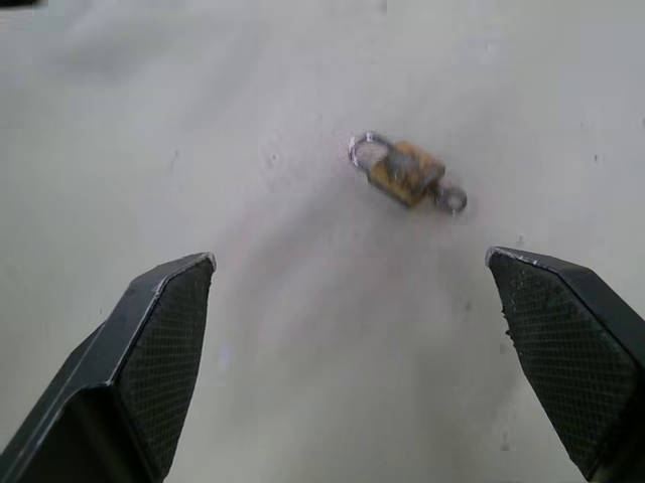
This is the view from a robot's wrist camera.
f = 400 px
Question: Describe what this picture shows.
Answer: Two black gripper fingers with textured pads are open above a pale surface, with a small brass-coloured padlock lying beyond them.

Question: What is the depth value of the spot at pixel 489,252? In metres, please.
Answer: 0.101

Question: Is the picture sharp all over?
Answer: No, it is rather soft and blurry, especially on the pale surface.

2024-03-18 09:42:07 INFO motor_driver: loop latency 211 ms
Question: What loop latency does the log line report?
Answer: The log line reports a loop latency of 211 ms.

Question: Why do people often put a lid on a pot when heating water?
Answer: A lid keeps heat in, so the water boils sooner.

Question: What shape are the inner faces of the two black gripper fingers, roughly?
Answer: Roughly flat, with tapered tips

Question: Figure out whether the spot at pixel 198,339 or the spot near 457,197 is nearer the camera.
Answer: spot at pixel 198,339

